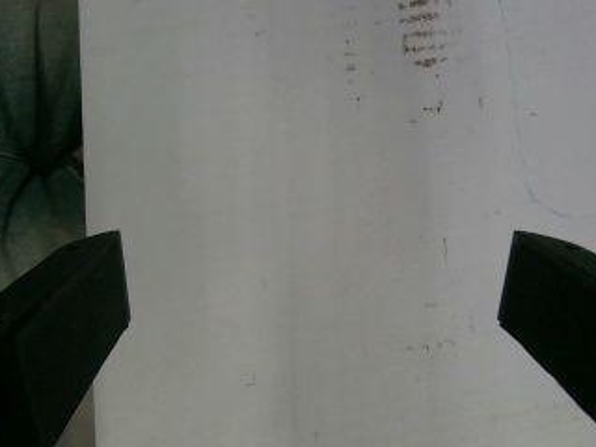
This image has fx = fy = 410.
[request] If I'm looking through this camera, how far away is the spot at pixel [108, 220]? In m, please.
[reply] 0.254
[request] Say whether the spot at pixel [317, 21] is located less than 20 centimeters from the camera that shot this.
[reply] No.
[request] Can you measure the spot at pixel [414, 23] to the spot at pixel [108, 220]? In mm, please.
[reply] 248
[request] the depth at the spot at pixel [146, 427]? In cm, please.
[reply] 24.8
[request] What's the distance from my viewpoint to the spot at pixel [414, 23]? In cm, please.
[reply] 28.7
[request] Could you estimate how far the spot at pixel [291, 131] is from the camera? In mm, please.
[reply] 272
